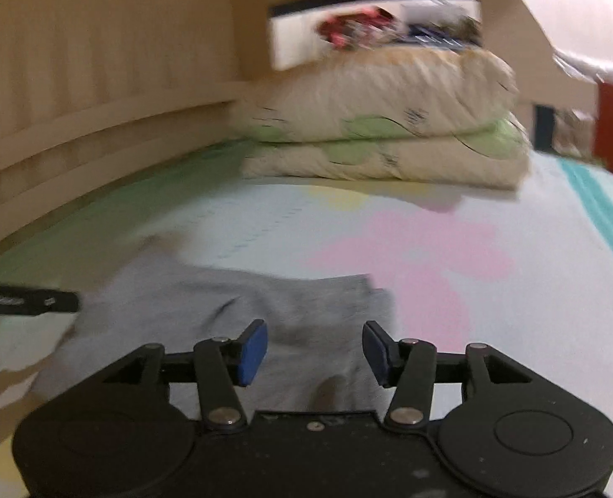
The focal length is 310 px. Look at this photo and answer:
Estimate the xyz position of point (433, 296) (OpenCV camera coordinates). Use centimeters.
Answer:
(12.2, 4.5, 27.9)

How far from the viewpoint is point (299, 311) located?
0.253m

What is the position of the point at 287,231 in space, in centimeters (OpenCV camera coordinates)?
(-2.7, -2.5, 44.4)

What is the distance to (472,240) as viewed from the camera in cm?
36.4

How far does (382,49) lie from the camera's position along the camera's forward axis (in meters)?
0.563

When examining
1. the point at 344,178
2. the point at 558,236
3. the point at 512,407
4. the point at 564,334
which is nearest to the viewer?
the point at 512,407

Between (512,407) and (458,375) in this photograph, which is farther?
(458,375)

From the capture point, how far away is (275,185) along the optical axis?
65.1 centimetres

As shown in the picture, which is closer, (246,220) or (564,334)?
(564,334)

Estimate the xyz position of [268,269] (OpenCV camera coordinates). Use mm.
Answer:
(-44, 24, 358)

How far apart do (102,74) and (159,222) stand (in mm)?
589

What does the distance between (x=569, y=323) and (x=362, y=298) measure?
207mm

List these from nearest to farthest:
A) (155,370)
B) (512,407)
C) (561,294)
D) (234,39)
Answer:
(512,407), (155,370), (561,294), (234,39)

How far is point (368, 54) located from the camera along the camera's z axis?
561 millimetres

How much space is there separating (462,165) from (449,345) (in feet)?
1.379

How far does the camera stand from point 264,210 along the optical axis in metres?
0.526

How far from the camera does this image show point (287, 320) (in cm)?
24.6

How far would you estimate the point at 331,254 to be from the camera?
0.374 meters

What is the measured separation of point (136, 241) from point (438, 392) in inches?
19.65

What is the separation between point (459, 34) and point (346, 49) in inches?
24.17

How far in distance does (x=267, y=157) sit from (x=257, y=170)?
4.3 cm

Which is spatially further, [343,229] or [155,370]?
[343,229]

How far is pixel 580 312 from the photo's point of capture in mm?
213
